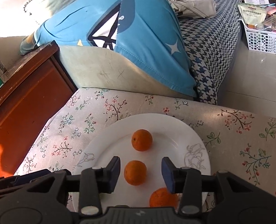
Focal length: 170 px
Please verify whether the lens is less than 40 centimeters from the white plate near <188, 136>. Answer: yes
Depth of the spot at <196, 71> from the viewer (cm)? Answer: It's roughly 32.5 centimeters from the lens.
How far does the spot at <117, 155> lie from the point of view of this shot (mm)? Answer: The depth is 259 millimeters.
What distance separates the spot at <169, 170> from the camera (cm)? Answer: Somewhere near 10.2 centimeters.
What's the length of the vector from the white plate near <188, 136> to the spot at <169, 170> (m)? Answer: I get 0.132 meters.
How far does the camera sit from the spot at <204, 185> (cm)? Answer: Roughly 8.2 centimeters.
